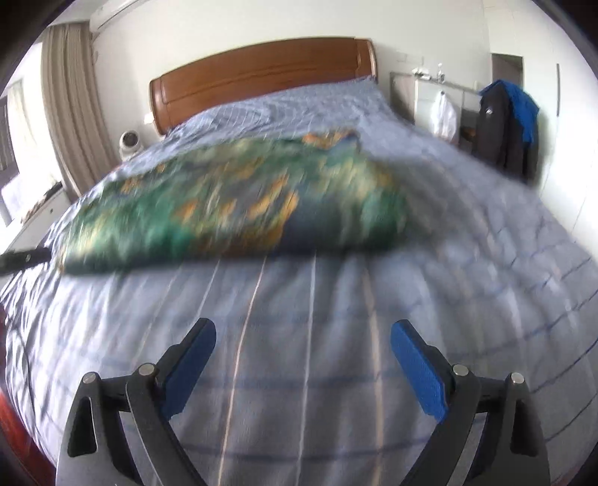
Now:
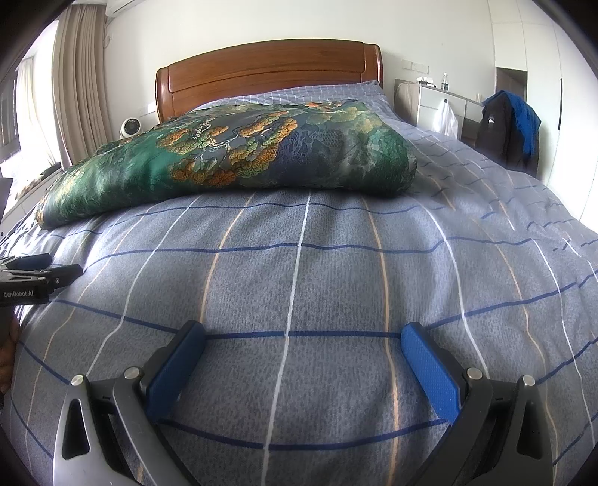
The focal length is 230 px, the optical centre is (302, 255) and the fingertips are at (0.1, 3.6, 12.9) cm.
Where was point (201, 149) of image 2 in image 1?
[216, 226]
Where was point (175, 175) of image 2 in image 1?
[195, 248]
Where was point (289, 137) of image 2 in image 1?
[292, 215]
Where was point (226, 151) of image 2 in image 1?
[238, 230]
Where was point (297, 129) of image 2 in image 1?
[299, 206]
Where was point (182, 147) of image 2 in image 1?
[198, 221]
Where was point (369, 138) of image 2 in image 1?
[363, 206]
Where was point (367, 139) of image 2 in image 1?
[361, 208]
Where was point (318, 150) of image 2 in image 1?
[319, 226]
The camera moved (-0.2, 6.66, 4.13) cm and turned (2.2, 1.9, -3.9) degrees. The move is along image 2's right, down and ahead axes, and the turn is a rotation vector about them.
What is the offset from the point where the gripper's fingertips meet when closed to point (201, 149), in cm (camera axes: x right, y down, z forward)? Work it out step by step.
In image 1: (216, 226)
Lens distortion: too large to triangulate
Depth ~ 17.8 cm
Right of the camera ~ -9.2 cm
Down from the camera ~ -9.6 cm
From the fingertips = (right, down, depth) - fingertips = (-9.2, -9.6, 17.8) - (0.1, 3.6, 12.9) = (-9.3, -13.2, 4.9) cm
Is that point where the fingertips would close? no
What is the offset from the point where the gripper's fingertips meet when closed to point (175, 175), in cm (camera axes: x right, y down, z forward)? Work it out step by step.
In image 1: (195, 248)
Lens distortion: too large to triangulate
Depth ~ 18.3 cm
Right of the camera ~ -11.9 cm
Down from the camera ~ -7.5 cm
From the fingertips = (right, down, depth) - fingertips = (-11.9, -7.5, 18.3) - (0.1, 3.6, 12.9) = (-12.0, -11.1, 5.4) cm
Is that point where the fingertips would close? no
